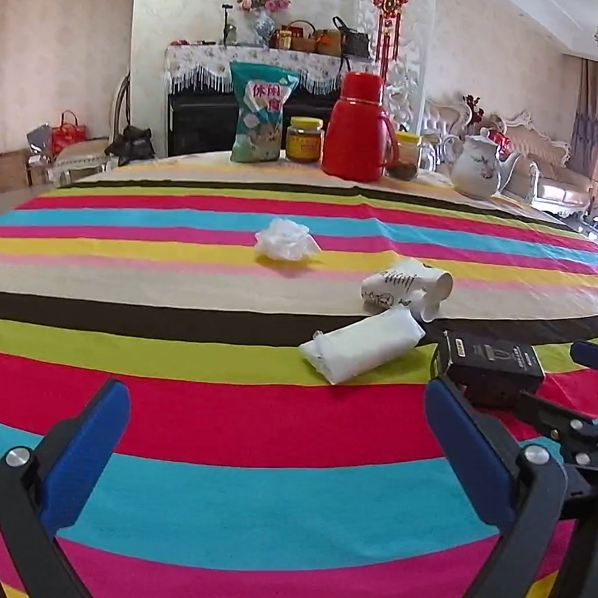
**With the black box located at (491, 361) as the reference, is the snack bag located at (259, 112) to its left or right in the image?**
left

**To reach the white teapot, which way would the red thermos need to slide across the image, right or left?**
right

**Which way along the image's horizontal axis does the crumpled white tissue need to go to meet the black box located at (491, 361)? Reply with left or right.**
right

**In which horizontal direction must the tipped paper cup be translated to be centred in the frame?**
left

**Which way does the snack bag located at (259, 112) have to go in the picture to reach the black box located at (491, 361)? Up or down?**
down

